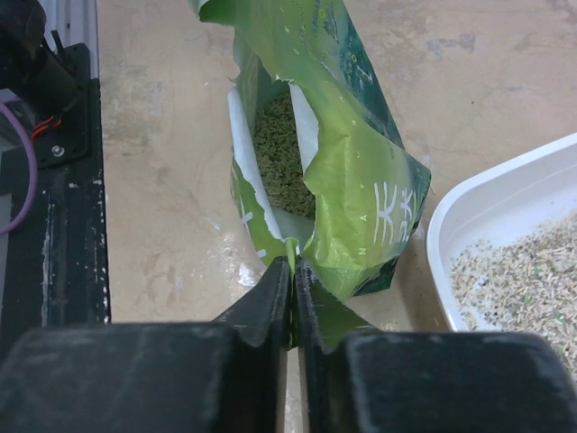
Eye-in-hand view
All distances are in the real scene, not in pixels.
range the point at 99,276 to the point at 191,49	12 inches
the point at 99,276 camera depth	14 inches
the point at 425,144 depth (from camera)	14 inches
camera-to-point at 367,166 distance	6 inches
